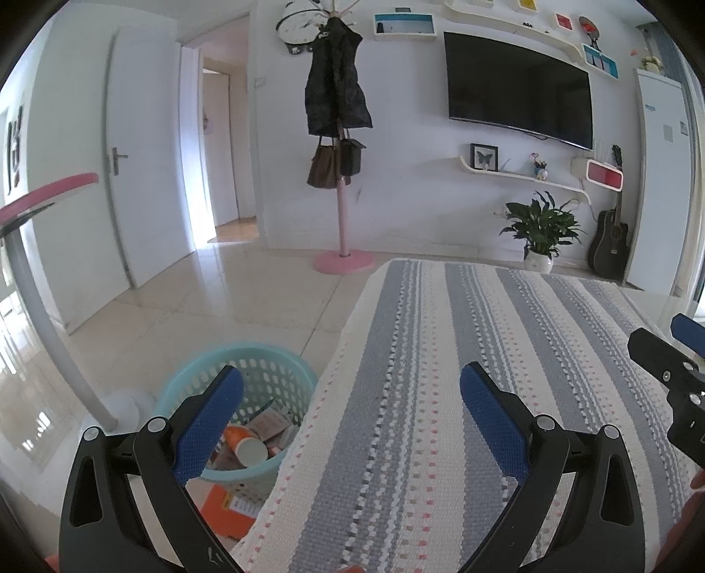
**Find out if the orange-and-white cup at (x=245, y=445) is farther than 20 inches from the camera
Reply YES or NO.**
NO

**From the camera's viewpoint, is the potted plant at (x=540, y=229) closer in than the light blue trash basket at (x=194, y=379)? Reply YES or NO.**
NO

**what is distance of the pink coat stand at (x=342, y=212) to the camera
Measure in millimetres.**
1518 millimetres.

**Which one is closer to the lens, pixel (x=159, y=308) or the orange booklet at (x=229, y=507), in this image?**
The orange booklet at (x=229, y=507), by the look of it.

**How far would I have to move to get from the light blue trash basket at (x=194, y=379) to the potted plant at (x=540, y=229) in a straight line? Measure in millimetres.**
Approximately 1642 millimetres.

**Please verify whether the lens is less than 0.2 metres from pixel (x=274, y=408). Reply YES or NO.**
NO

